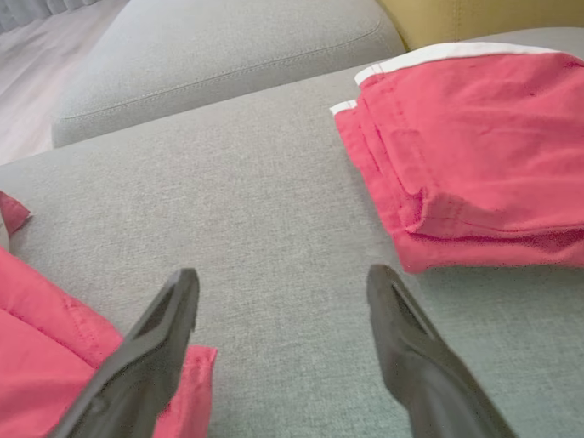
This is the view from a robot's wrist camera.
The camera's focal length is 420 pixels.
The depth of the spot at (574,184) is 20.0 centimetres.
In terms of distance to the camera, between the spot at (362,107) and the spot at (152,395) the larger belongs to the spot at (362,107).
The spot at (292,94) is at a depth of 40.6 centimetres.
Between the spot at (416,406) and the spot at (457,150), the object deeper in the scene is the spot at (457,150).
